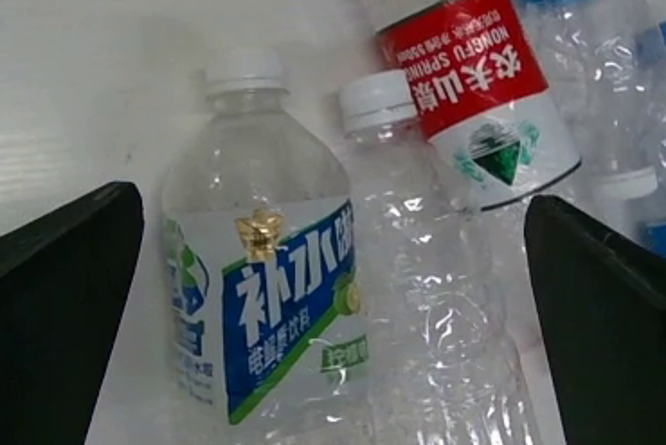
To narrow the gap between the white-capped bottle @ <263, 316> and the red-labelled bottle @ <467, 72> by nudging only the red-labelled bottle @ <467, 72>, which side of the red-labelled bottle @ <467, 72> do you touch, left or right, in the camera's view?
Right
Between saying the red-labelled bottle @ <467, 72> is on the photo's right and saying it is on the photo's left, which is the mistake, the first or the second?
The second
